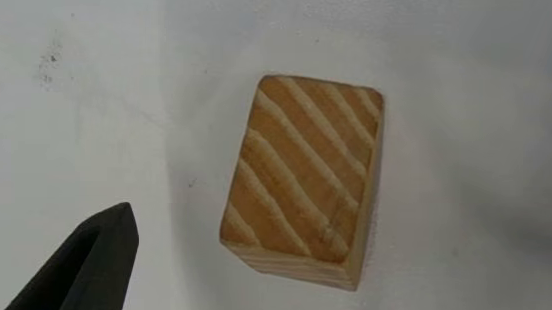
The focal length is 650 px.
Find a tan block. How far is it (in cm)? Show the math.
Location: (302, 191)
Endpoints: (236, 166), (373, 191)
Apparent size = sqrt((373 - 236)**2 + (191 - 166)**2) = 139 px
True size ~ 2.6 cm
Distance = focal length * true size / apparent size = 650 * 2.6 / 139 = 12.2 cm
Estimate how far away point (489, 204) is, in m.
0.129
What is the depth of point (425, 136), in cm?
12.5
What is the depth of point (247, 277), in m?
0.153
